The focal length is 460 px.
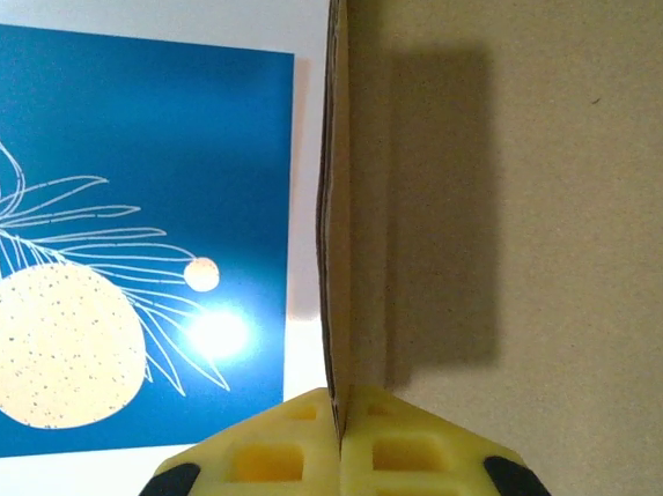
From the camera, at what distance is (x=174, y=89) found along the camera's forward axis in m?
0.439

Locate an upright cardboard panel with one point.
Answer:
(543,197)

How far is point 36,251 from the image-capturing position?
0.439 metres

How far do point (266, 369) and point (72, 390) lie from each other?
19.8 centimetres

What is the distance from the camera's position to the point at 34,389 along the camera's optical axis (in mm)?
460

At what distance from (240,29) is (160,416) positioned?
40.9 centimetres

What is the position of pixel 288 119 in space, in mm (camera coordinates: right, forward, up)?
(-44, 463, 131)

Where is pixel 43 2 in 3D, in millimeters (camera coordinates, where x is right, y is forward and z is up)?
(-261, 407, 222)

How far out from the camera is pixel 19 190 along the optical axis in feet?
1.401

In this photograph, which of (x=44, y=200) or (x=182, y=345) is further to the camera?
(x=182, y=345)

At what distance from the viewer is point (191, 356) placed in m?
0.484

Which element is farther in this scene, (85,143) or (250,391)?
(250,391)

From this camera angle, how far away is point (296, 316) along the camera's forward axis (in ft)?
1.634

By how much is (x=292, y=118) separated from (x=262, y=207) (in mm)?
96

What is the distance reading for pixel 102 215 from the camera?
0.445m

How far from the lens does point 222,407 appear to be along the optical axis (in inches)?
19.67

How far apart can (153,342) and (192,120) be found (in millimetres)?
231
